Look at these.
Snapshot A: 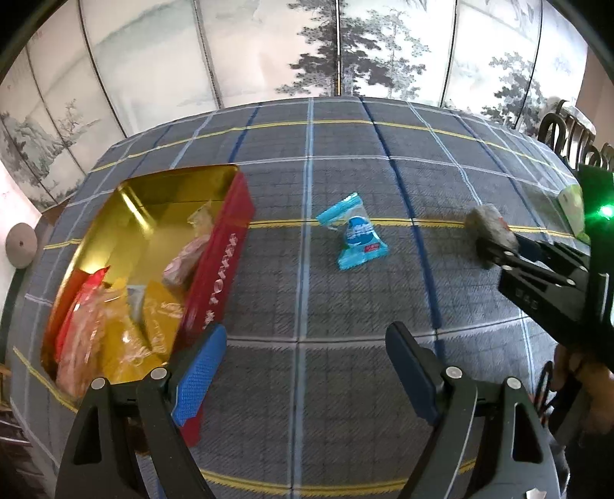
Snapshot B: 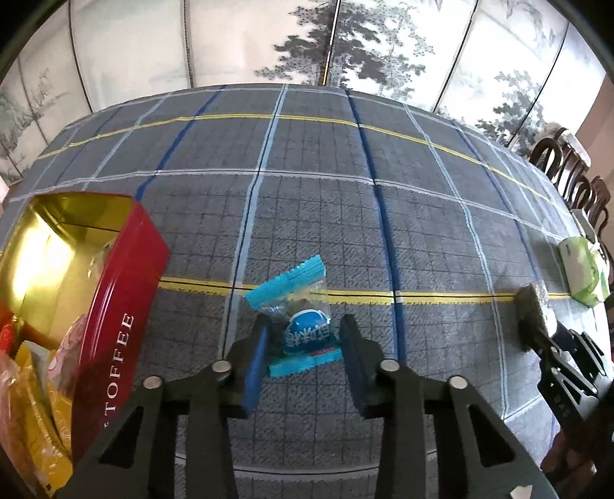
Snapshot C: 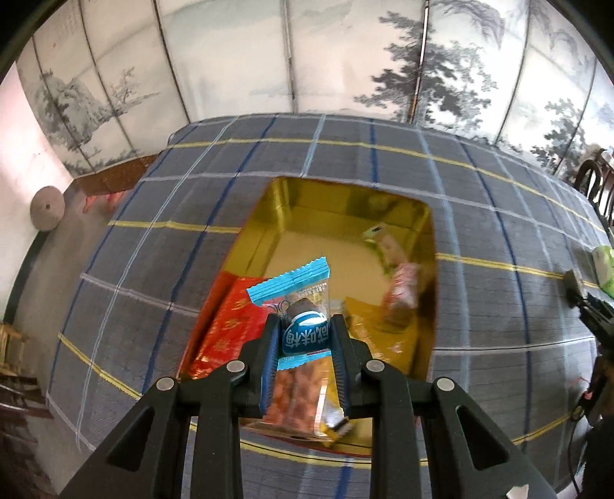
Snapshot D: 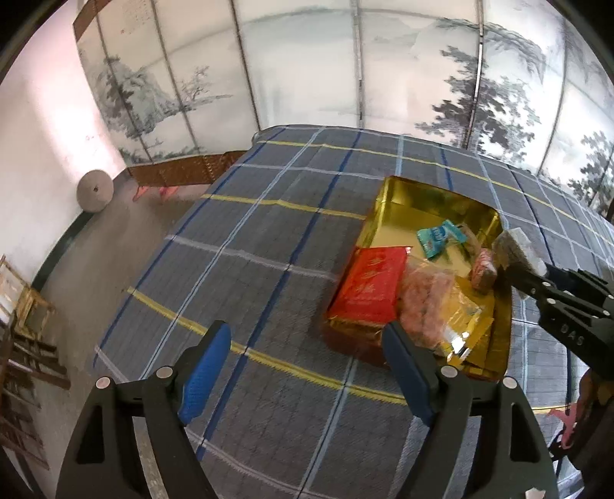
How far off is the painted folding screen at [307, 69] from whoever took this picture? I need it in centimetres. 76.2
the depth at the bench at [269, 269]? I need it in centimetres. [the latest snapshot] 28.3
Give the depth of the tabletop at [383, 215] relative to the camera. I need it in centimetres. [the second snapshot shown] 18.1
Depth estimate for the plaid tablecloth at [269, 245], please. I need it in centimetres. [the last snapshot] 30.7
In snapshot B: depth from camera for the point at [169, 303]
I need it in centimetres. 12.9
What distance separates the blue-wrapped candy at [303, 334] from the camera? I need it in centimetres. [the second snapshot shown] 10.7
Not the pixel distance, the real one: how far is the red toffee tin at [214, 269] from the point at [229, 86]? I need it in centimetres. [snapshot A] 93.6
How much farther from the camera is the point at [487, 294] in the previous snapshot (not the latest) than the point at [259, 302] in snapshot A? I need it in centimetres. 3.5
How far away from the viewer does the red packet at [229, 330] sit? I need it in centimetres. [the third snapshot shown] 17.0
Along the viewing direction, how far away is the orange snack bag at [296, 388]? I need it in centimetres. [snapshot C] 13.0
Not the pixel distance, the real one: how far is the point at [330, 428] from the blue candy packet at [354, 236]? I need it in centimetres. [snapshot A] 13.8
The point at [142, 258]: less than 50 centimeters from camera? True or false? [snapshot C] true
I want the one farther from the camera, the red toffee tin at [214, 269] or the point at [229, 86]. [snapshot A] point at [229, 86]
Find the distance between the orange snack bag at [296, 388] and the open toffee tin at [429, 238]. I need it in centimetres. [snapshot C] 17.7
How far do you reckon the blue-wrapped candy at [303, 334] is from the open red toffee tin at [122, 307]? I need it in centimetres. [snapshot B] 9.7
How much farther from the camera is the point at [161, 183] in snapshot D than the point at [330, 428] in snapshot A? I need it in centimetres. 146.8
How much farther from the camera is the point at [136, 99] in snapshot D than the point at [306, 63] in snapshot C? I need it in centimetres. 29.2
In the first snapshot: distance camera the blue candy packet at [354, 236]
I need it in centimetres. 17.6
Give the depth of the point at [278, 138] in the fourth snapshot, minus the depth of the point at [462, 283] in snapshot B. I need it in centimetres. 37.3
